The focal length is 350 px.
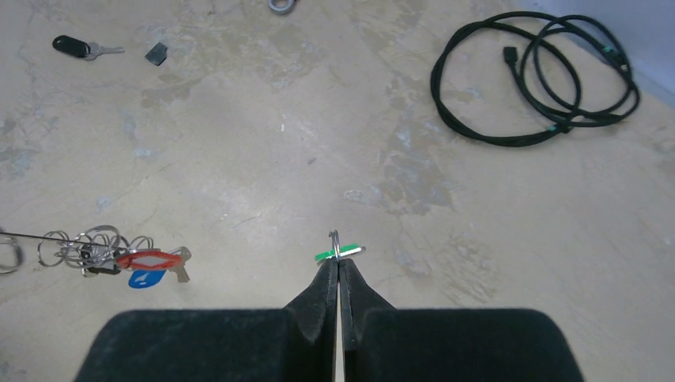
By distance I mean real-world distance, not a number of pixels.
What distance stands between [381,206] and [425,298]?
0.104 meters

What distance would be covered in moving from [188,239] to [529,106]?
41.3cm

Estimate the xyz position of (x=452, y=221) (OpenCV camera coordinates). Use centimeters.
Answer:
(11.6, 2.8, 36.9)

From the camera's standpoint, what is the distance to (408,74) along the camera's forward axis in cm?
41.3

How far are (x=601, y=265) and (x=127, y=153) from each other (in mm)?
529

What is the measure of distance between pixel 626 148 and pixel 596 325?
0.664 ft

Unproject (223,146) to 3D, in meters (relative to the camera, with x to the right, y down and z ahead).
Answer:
(-0.137, -0.056, 0.391)

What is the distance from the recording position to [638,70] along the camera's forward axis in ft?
1.380

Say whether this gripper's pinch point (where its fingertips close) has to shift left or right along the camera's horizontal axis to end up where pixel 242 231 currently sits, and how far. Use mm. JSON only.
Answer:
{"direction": "left", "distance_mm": 106}

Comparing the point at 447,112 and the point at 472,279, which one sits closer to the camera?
the point at 472,279

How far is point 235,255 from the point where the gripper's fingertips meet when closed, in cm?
24.3

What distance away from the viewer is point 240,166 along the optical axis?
1.262 ft

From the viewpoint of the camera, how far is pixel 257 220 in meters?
0.369

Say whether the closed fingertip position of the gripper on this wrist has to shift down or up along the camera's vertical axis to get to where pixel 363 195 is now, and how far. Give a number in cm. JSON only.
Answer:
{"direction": "up", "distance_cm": 2.7}

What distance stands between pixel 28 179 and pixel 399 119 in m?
0.423

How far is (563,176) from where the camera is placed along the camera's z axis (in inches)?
15.00

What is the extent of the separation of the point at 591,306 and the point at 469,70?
0.290 meters

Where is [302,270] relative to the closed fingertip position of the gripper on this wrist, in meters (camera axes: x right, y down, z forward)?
(-0.040, 0.051, 0.209)

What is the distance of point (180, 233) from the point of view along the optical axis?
1.202 ft

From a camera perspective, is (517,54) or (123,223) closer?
(123,223)

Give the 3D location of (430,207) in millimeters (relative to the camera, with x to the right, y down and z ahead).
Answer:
(93, 12, 373)

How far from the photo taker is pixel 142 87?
410mm

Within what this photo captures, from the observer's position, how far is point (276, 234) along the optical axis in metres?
0.366

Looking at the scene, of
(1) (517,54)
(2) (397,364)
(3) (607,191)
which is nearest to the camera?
(2) (397,364)

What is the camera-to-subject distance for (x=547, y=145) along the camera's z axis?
39.0 centimetres

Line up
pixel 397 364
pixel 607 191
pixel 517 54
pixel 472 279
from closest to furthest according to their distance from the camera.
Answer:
1. pixel 397 364
2. pixel 472 279
3. pixel 607 191
4. pixel 517 54

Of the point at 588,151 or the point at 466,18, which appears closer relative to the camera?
the point at 588,151
